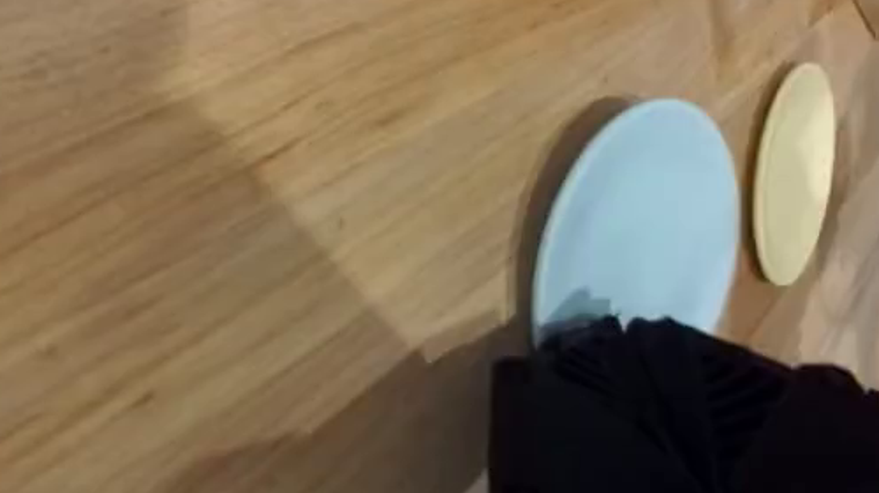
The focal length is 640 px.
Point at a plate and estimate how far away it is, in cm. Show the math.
Location: (800, 131)
Opposite edges: (781, 284), (806, 64)
Apparent span = √((806 - 781)² + (284 - 64)²) = 221 px
True span ≈ 11.3 cm
Distance = focal length · true span / apparent span = 640 · 11.3 / 221 = 32.7 cm
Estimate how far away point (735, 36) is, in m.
0.27
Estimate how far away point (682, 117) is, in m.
0.22
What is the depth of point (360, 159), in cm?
13.9
